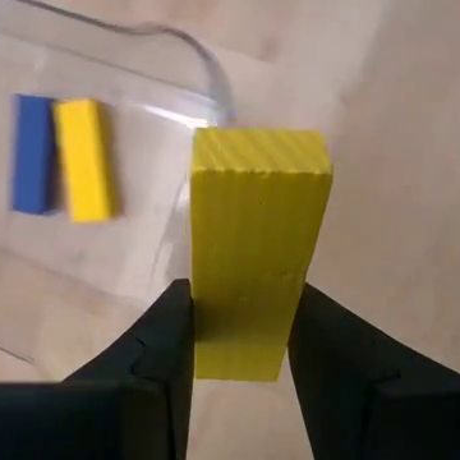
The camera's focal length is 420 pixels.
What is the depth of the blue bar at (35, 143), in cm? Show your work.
Actual size ≈ 7.4 cm
Edges: (33, 214), (37, 96)
Size in the image = sqrt((37 - 33)^2 + (214 - 96)^2) = 118 px
Depth = focal length * actual size / size in the image = 420 * 7.4 / 118 = 26.3 cm
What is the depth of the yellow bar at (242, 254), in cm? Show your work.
Actual size ≈ 2.3 cm
Edges: (191, 254), (312, 254)
Size in the image = 312 - 191 = 121 px
Depth = focal length * actual size / size in the image = 420 * 2.3 / 121 = 8.0 cm
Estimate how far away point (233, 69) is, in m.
0.24
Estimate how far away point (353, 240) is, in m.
0.24
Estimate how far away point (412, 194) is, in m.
0.23
